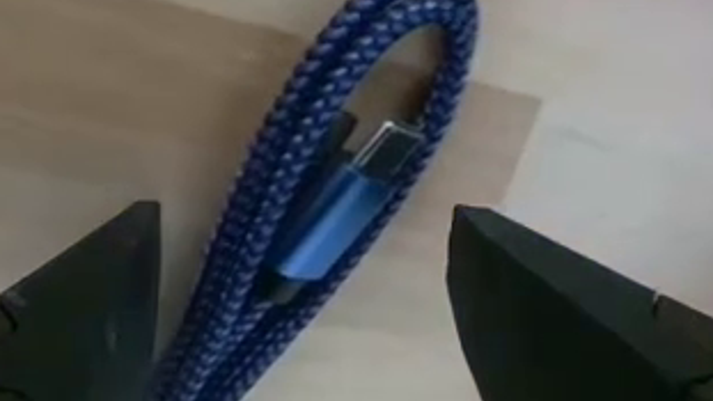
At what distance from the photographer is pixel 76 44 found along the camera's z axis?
95mm

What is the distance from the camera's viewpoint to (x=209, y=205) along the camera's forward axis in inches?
4.36

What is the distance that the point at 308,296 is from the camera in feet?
0.381

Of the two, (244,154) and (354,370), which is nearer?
(244,154)

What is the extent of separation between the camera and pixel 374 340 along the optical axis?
0.429 ft

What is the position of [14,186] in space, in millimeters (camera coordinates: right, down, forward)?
(-48, -2, 101)

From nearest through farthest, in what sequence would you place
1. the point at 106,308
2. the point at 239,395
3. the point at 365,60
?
the point at 106,308
the point at 365,60
the point at 239,395

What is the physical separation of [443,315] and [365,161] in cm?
3.7

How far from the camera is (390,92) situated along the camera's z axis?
0.360 ft

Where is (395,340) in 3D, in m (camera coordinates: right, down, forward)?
(0.006, 0.023, 0.132)

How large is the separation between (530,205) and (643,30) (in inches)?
1.26

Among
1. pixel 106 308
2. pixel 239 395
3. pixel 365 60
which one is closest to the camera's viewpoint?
pixel 106 308

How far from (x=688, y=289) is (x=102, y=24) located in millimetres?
112

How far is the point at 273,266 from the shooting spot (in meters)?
0.110

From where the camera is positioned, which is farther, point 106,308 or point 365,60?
point 365,60

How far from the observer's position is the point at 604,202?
0.131 meters

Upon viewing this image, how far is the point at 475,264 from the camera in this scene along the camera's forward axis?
101 millimetres

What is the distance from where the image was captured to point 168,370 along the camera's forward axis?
0.378 feet

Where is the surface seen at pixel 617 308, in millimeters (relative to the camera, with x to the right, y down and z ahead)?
(26, 11, 81)

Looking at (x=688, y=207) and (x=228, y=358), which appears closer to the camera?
(x=228, y=358)

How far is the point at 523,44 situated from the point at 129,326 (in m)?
0.070

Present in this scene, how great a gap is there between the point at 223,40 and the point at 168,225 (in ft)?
0.097
